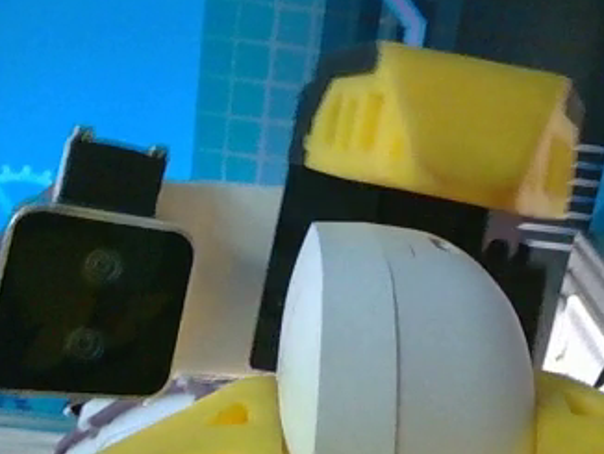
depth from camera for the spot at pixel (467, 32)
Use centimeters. 67.0 centimeters
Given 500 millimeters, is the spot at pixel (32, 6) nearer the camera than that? No
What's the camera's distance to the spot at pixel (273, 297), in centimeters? 18.4 centimeters
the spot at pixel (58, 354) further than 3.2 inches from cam Yes
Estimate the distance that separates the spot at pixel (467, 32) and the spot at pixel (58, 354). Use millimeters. 582 millimeters
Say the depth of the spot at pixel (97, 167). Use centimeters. 18.1 centimeters
